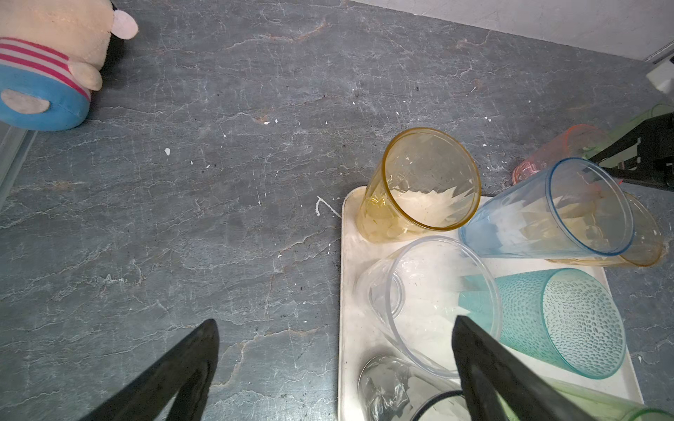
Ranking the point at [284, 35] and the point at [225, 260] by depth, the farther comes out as the point at [284, 35].
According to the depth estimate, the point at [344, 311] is 28 cm from the camera.
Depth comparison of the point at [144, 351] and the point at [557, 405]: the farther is the point at [144, 351].
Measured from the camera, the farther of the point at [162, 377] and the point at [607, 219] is the point at [607, 219].
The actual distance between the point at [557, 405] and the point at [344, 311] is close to 24 cm.
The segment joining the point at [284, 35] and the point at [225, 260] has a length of 34 cm.
